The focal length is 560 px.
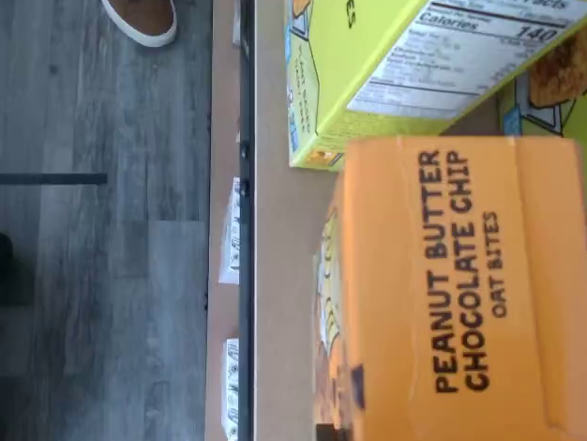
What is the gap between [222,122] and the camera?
37.92 inches

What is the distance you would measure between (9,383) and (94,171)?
364mm

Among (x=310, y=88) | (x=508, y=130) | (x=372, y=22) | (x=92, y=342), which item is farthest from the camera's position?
(x=92, y=342)

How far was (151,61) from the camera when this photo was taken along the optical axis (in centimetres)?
104.6

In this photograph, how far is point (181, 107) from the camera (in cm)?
103.6

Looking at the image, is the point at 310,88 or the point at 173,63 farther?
the point at 173,63

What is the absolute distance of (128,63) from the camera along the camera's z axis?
1.04m

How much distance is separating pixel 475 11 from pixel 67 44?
1.03 meters

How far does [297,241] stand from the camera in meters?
0.26

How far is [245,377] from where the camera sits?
27.5cm

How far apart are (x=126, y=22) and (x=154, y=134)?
0.20 meters

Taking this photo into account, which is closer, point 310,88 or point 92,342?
point 310,88

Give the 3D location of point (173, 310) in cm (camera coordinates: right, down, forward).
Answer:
(-20.2, 15.0, 95.0)

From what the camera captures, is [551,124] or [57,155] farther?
[57,155]

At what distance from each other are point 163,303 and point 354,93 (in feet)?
2.68

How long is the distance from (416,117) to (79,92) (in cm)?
92.6

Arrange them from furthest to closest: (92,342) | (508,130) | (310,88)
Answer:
1. (92,342)
2. (508,130)
3. (310,88)

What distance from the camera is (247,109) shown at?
0.998 feet

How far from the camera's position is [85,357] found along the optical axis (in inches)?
35.87

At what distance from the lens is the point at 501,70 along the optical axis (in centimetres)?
17.5

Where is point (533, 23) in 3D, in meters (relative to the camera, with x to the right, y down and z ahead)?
(0.063, -0.052, 0.150)

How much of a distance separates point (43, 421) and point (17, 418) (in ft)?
0.13

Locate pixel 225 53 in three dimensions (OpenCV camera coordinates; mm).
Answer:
(-118, -291, 994)
